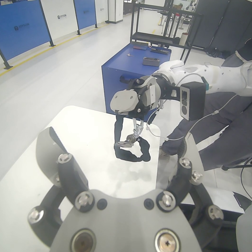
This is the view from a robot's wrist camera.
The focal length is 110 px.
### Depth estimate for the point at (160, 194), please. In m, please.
Around 0.06 m

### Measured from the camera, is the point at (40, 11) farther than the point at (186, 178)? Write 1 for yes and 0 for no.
1

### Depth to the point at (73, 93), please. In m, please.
Around 1.83 m

